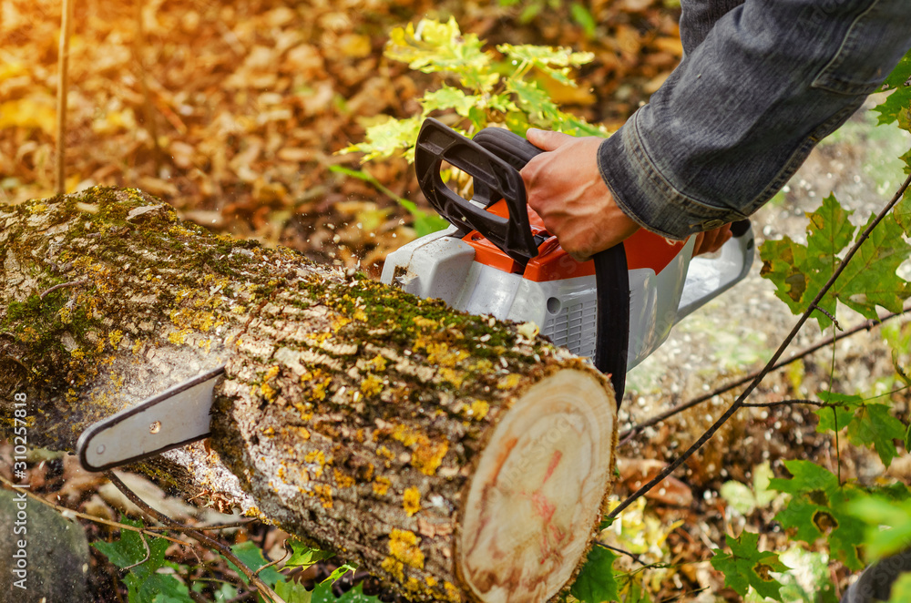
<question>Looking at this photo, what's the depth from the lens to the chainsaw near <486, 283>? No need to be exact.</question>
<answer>The scene depth at the chainsaw near <486, 283> is 769 millimetres.</answer>
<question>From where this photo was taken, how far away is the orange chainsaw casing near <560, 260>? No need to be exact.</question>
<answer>The scene depth at the orange chainsaw casing near <560, 260> is 756 millimetres.</answer>
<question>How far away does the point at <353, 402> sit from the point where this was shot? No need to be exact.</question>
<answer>The camera is separated from the point at <353, 402> by 579 millimetres.</answer>
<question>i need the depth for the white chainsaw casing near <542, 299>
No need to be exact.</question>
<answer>In this image, the depth of the white chainsaw casing near <542, 299> is roughly 742 millimetres.</answer>
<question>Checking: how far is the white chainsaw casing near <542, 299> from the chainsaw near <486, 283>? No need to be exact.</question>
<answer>The real-world distance between the white chainsaw casing near <542, 299> and the chainsaw near <486, 283> is approximately 62 millimetres.</answer>
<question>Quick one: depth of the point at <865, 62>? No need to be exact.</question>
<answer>Along the camera's viewing axis, the point at <865, 62> is 576 millimetres out.</answer>
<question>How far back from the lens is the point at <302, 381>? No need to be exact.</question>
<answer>As far as I can tell, the point at <302, 381> is 603 millimetres from the camera.</answer>
